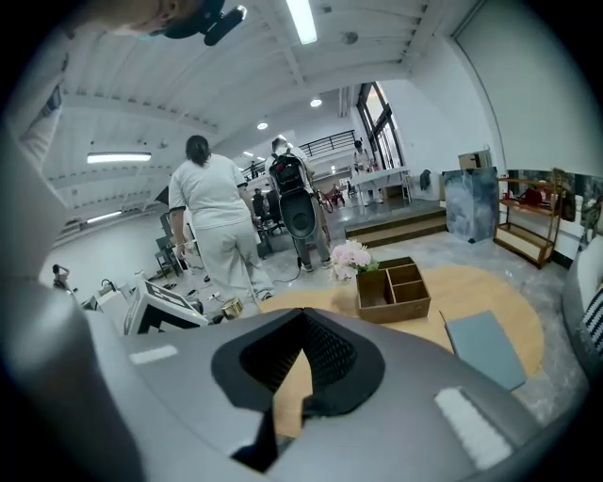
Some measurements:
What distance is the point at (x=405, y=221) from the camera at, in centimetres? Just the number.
183.0
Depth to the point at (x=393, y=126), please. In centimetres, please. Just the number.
295.6
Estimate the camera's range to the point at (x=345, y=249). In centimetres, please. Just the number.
40.2
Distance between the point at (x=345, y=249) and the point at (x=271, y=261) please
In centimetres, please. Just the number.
210.0
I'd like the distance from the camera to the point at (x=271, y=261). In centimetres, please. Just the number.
236.2
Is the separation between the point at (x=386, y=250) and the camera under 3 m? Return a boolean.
true
